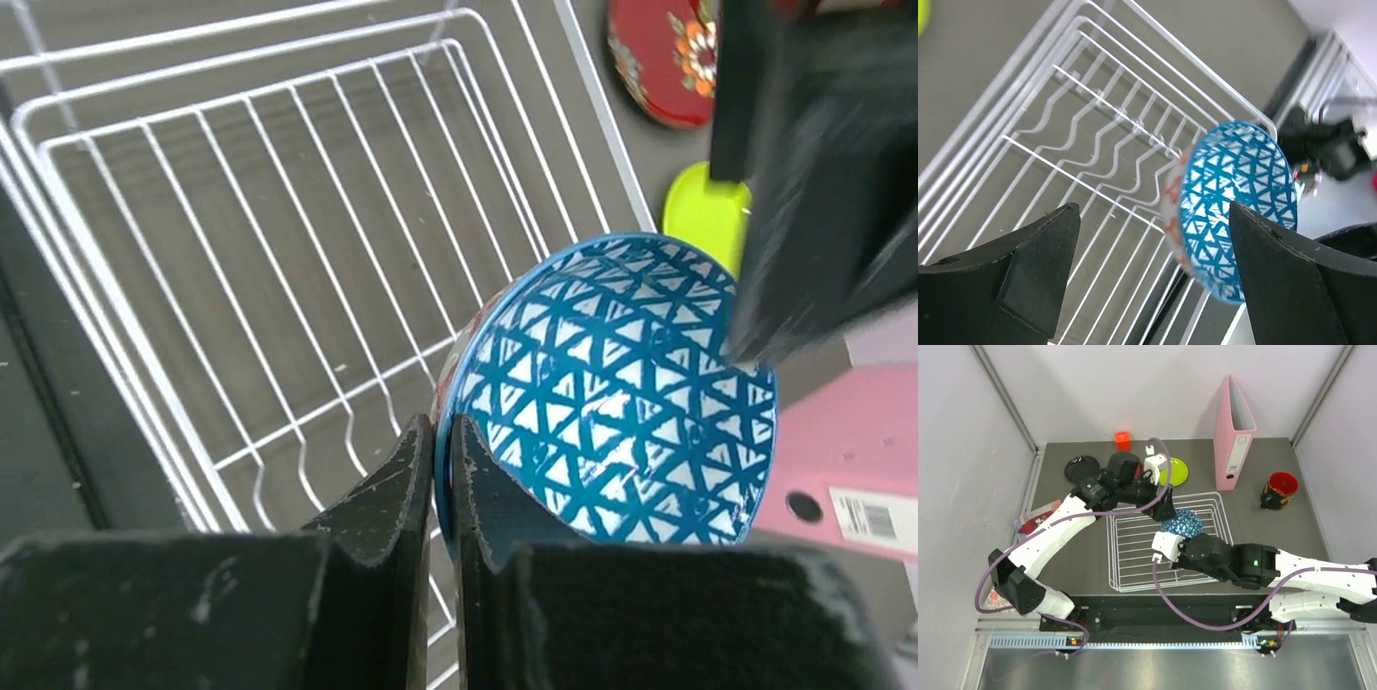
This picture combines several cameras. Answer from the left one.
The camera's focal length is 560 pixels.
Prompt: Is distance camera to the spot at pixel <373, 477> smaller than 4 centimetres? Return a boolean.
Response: false

